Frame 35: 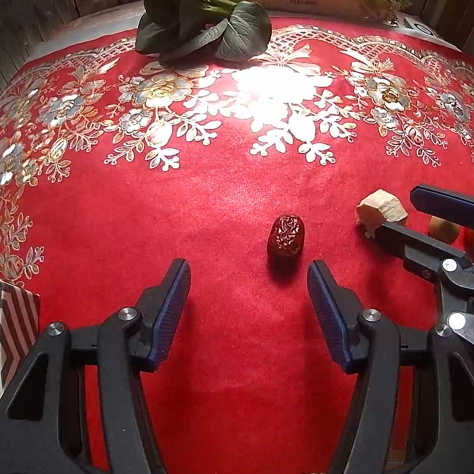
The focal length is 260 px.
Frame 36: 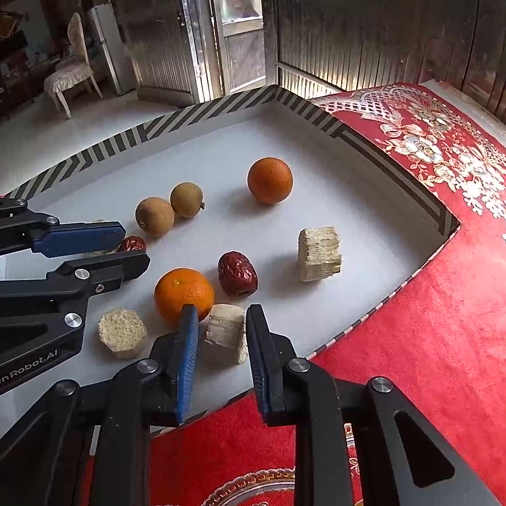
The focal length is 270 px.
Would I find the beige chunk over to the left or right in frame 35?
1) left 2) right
2) right
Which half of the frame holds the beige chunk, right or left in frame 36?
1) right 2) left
2) left
